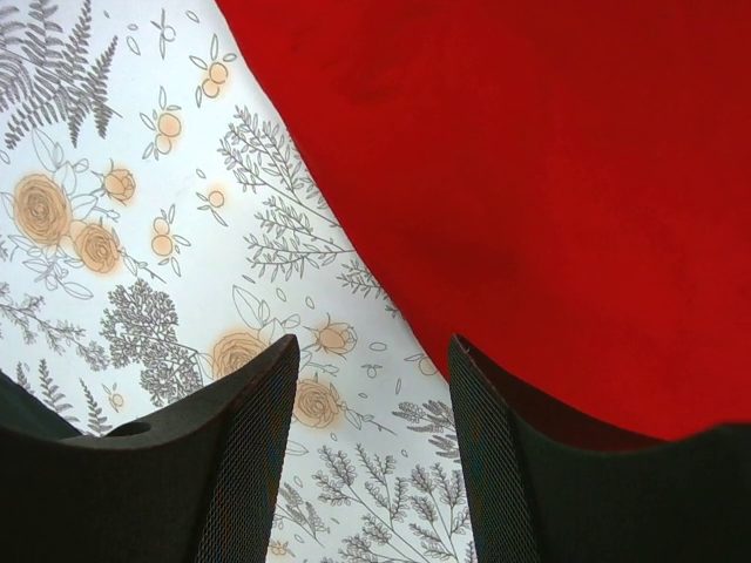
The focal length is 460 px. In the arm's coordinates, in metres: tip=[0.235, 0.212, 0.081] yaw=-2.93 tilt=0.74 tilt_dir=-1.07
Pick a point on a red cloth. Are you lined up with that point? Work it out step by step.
Red cloth: pixel (530, 164)
Spot straight below the gripper: (408, 306)
Gap right in the picture ≈ 0.050 m
Gap up in the picture ≈ 0.061 m
Picture right, in the arm's axes = (cos(yaw), sin(yaw)) = (cos(-2.93), sin(-2.93)) = (-0.978, -0.210)
Picture up, in the arm's axes = (-sin(yaw), cos(yaw)) = (0.210, -0.978)
Move = gap right · picture right + gap up · picture up = 0.050 · (-0.978, -0.210) + 0.061 · (0.210, -0.978) = (-0.036, -0.070) m
New position = tip + move = (0.235, 0.212) + (-0.036, -0.070) = (0.199, 0.142) m
Length of the move = √((-0.036)² + (-0.070)²) = 0.079 m
Lined up (within 0.02 m)? 0.079 ≥ 0.02, so no
